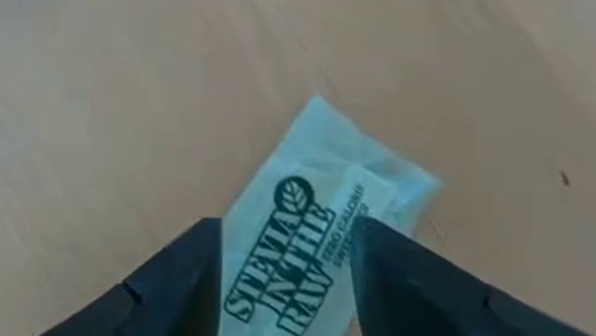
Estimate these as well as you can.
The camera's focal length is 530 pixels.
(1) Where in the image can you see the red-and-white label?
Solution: Can't see any red-and-white label
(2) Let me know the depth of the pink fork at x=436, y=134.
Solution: Pink fork not found
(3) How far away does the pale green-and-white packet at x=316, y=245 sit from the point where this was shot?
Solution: About 11.9 centimeters
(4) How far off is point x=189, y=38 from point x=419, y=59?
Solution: About 5.4 centimeters
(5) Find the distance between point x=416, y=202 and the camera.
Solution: About 12.3 centimeters
